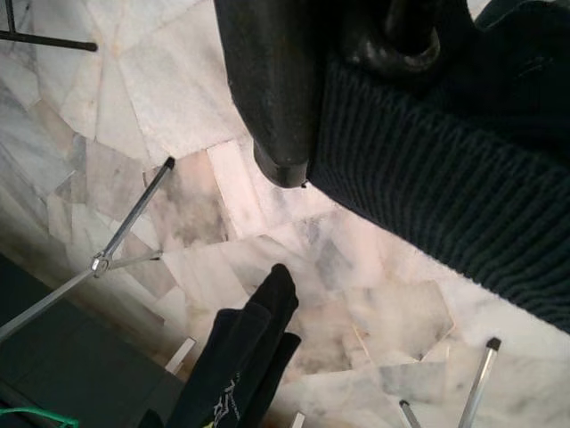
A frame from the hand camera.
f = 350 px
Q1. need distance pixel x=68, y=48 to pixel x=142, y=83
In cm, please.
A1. 25.4 cm

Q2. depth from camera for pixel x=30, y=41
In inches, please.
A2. 34.1 in

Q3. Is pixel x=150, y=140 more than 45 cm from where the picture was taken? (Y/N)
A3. Y

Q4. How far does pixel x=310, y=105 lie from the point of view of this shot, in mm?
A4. 63 mm

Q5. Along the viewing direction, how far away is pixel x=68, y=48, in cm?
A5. 100.2 cm

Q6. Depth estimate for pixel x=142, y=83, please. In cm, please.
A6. 96.9 cm

